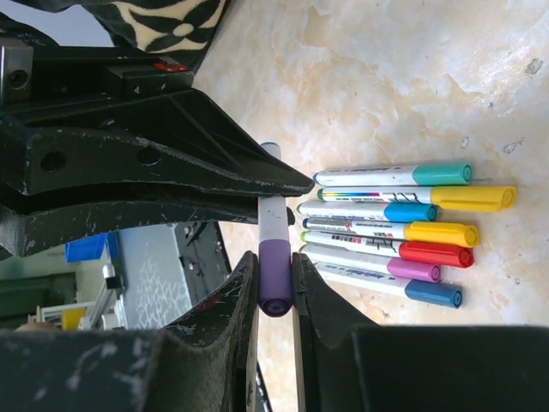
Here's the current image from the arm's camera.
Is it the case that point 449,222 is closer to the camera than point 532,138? no
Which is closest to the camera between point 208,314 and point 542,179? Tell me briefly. In the depth comparison of point 208,314 and point 542,179, the closer one is point 208,314.
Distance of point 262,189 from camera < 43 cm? yes
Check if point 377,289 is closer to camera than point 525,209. no
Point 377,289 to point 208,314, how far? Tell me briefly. A string stretched from point 377,289 to point 208,314 would measure 18.3 cm.
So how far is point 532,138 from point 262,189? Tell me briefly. Point 532,138 and point 262,189 are 13.3 cm apart.
